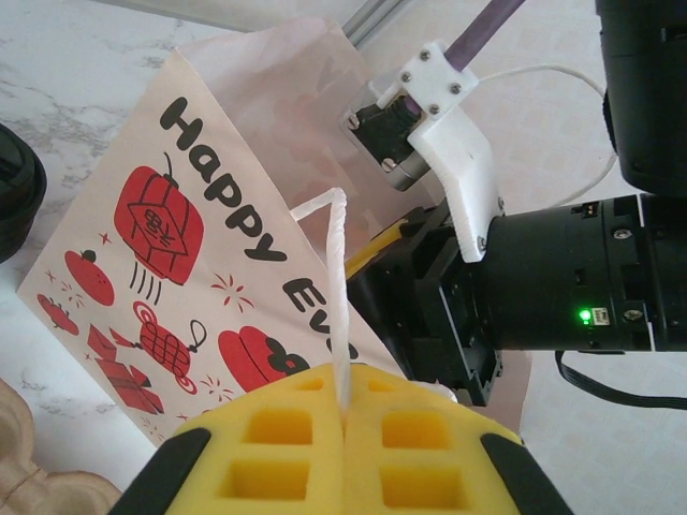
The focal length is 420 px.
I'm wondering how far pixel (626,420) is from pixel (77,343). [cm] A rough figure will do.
Just about 68 centimetres.
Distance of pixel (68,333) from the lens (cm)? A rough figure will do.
Looks like 28 centimetres.
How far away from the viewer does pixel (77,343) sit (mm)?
I'd say 284 millimetres.
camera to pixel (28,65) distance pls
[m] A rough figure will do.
I'd estimate 0.36 metres.
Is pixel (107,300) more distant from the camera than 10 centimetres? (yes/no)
Yes
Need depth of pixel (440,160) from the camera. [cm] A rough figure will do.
Approximately 15 centimetres.
